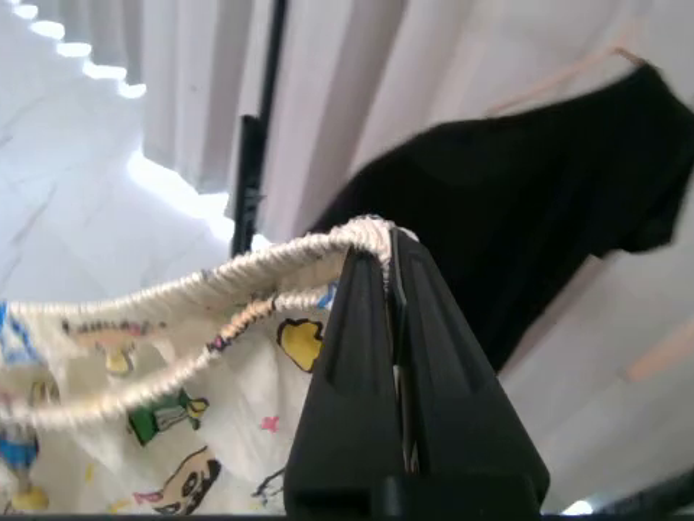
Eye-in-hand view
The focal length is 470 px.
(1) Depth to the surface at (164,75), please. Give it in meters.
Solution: 1.378 m
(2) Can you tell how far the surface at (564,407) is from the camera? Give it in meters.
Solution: 0.977 m
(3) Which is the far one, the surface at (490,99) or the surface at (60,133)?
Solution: The surface at (60,133)
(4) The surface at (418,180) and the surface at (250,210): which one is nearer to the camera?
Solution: The surface at (418,180)
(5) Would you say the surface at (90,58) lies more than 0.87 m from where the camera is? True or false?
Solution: True
